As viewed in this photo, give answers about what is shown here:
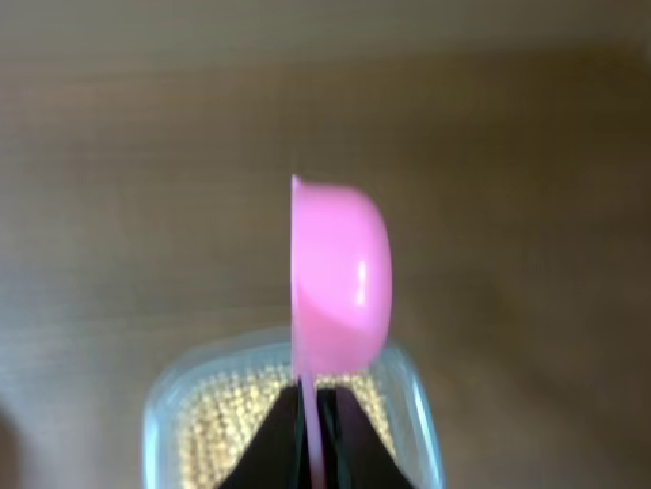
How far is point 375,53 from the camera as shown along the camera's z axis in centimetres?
45.6

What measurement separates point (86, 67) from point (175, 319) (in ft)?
0.835

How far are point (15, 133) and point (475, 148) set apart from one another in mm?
421

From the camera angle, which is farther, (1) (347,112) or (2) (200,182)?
(1) (347,112)

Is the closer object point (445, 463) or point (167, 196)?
point (445, 463)

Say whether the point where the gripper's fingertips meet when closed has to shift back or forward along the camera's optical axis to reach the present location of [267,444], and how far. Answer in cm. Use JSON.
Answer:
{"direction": "back", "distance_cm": 3.0}

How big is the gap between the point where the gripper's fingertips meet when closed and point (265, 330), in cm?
24.8

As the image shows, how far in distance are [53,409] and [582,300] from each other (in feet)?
1.384

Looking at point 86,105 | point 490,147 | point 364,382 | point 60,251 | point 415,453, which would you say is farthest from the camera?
point 490,147

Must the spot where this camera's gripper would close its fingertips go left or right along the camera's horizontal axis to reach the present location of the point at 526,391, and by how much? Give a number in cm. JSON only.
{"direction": "right", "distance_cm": 15.8}

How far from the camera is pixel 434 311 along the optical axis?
359 mm

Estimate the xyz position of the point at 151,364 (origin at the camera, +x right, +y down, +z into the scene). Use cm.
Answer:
(-12.7, 8.7, 31.7)

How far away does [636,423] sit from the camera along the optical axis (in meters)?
0.343

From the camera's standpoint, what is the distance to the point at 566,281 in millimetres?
385

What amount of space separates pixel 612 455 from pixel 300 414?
0.361 meters

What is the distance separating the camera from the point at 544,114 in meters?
0.460

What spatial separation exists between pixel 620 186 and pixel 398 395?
329 millimetres

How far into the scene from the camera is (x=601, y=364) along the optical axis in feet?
1.178

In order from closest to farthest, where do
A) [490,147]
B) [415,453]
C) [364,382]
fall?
[415,453] < [364,382] < [490,147]

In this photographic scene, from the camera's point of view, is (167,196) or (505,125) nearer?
(167,196)

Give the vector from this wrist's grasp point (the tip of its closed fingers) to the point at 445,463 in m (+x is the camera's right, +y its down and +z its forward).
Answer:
(0.088, 0.122, 0.220)

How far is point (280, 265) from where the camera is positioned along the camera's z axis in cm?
35.9

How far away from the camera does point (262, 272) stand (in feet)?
1.162

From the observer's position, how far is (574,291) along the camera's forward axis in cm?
38.3

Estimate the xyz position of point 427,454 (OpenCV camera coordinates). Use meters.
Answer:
(0.058, 0.118, 0.248)

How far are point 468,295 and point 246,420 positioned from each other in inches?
8.06

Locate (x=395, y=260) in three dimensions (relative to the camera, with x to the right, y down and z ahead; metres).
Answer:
(0.059, 0.013, 0.373)
